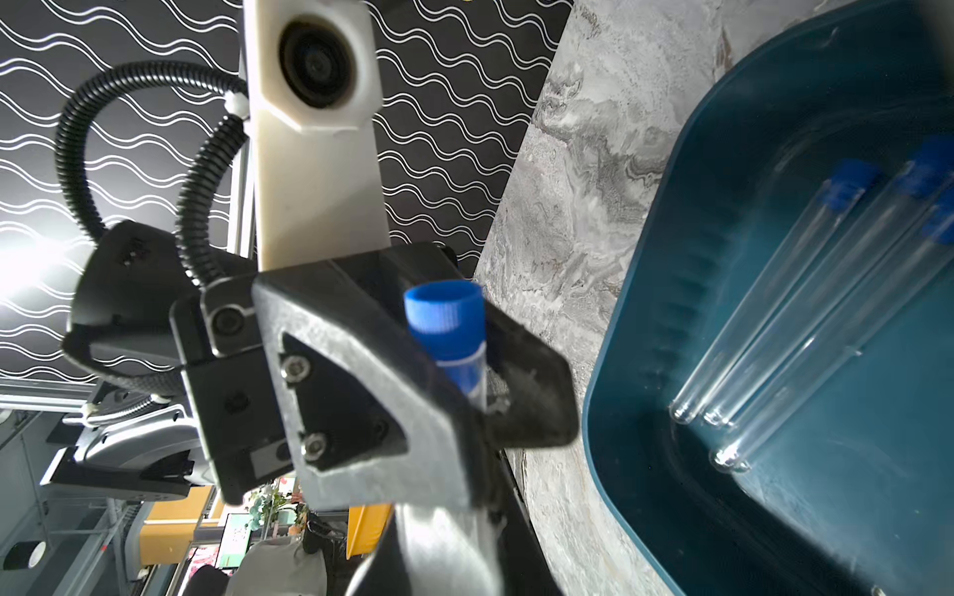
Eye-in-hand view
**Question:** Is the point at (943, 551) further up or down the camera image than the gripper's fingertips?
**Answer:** In the camera image, the point at (943, 551) appears further down.

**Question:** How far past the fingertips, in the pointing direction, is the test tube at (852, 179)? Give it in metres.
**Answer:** 0.105 m more.

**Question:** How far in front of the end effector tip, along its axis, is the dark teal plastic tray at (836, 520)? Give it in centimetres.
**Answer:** About 3.3 cm, forward only.

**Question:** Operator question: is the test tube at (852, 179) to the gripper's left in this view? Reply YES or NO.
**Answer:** NO

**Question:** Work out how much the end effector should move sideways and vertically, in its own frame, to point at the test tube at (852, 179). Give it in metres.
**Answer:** Go 0.186 m right and 0.062 m up.

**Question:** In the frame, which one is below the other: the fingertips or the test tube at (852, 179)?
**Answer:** The fingertips appear below the test tube at (852, 179) in the frame.

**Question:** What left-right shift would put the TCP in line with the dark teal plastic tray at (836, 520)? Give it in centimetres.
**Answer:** 17.2 cm right.

